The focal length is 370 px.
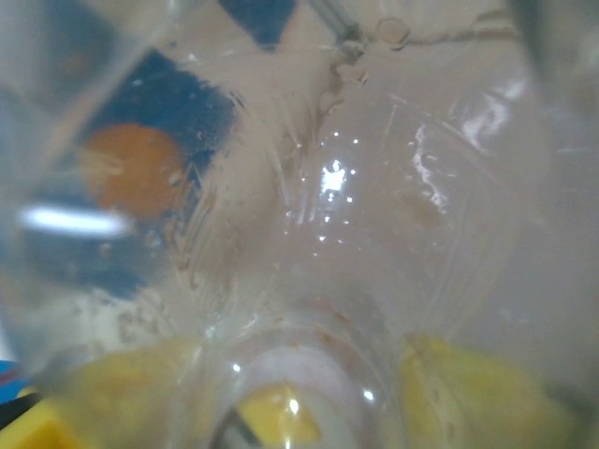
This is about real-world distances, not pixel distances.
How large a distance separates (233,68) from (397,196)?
0.36m

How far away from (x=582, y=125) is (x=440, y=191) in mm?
158

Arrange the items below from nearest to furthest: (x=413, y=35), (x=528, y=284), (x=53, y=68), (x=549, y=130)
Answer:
(x=528, y=284) < (x=549, y=130) < (x=53, y=68) < (x=413, y=35)

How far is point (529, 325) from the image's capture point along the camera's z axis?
0.34m

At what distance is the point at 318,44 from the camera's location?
2.088 feet

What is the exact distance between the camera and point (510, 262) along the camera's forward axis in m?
0.37

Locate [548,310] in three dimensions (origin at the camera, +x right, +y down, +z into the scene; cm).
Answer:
(23.1, 7.9, 33.5)

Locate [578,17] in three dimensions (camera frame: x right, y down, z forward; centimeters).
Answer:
(32.2, -23.8, 41.9)

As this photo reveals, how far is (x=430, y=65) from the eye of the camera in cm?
52.8

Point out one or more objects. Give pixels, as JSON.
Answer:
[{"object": "clear crumpled plastic bottle", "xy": [328, 187]}]

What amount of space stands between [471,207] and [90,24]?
0.52 meters

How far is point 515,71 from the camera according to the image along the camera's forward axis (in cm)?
45.5

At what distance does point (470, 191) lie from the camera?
16.40 inches

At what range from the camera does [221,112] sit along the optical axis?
596 mm

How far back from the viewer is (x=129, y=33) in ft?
1.65

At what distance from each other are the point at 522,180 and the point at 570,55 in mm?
155

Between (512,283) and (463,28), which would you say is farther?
(463,28)

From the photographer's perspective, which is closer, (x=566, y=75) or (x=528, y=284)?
(x=528, y=284)
